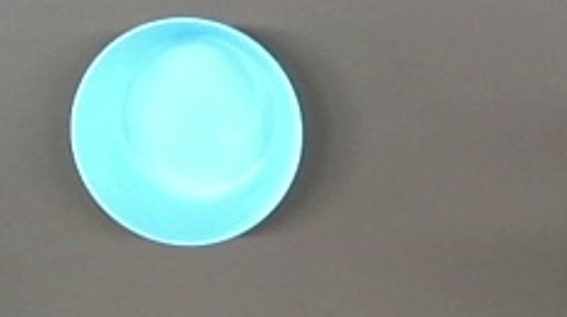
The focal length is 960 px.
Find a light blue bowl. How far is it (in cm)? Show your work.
Position in the image: (186, 105)
Opposite edges: (70, 131), (300, 131)
Apparent size = 300 − 70 = 230 px
True size ≈ 12.0 cm
Depth = focal length × true size ÷ apparent size = 960 × 12.0 ÷ 230 = 50.1 cm
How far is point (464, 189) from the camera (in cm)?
53.5
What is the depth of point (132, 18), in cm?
52.7
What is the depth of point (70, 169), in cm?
54.0
